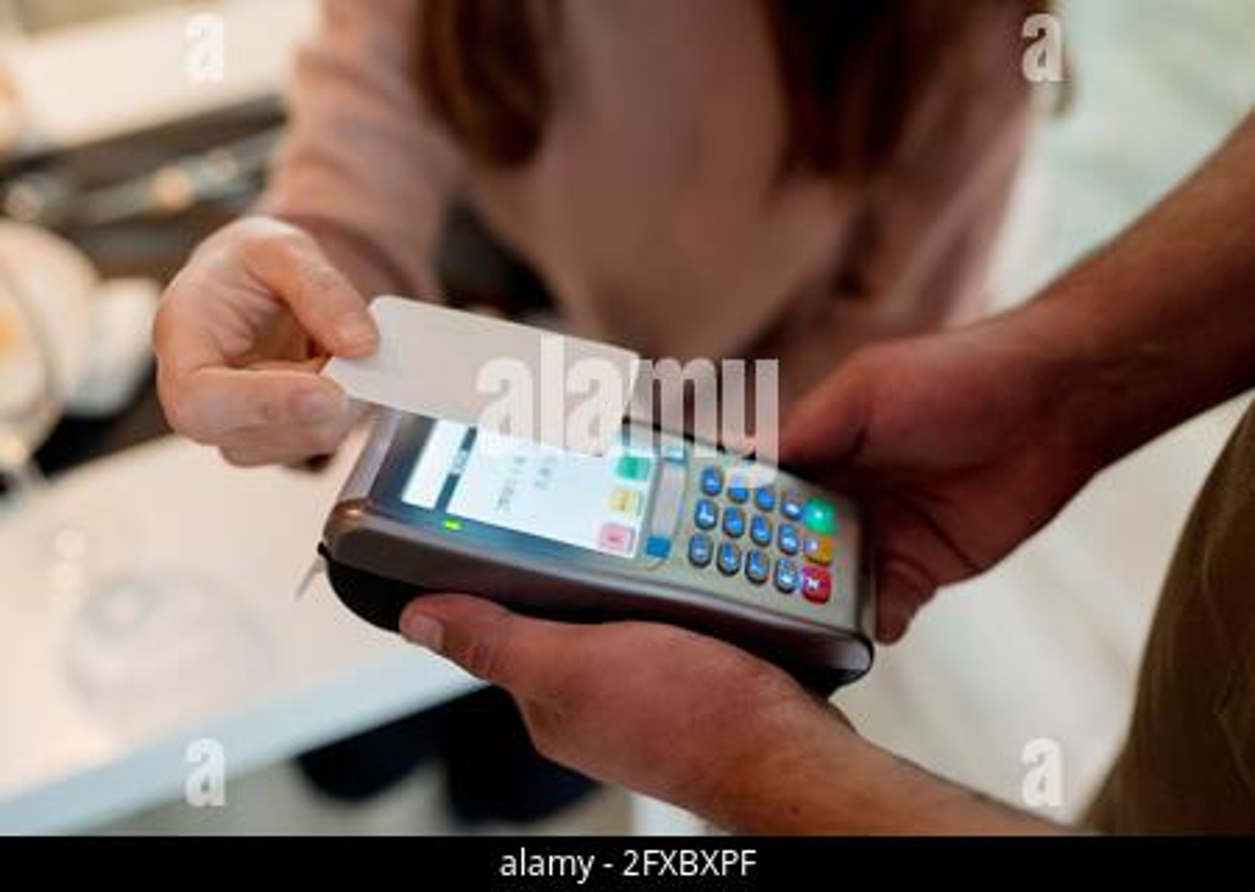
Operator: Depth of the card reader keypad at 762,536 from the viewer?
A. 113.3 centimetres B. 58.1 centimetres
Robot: B.
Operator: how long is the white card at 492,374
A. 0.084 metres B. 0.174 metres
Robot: A.
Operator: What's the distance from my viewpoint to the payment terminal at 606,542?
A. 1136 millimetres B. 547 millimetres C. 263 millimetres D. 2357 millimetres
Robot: B.
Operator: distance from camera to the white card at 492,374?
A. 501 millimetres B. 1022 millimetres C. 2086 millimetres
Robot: A.
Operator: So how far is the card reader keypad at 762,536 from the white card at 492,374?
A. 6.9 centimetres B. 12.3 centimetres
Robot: B.
